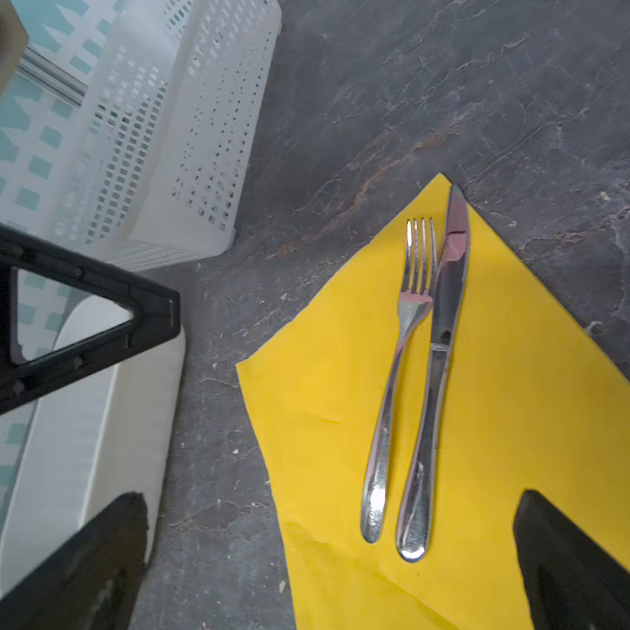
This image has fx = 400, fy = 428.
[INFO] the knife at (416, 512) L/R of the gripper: right
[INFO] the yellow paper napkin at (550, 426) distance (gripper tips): 12 centimeters
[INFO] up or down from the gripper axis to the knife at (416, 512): down
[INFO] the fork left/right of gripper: right
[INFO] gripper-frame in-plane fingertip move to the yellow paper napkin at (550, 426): right by 10 centimeters / down by 4 centimeters
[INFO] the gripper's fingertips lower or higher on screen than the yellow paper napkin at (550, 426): lower
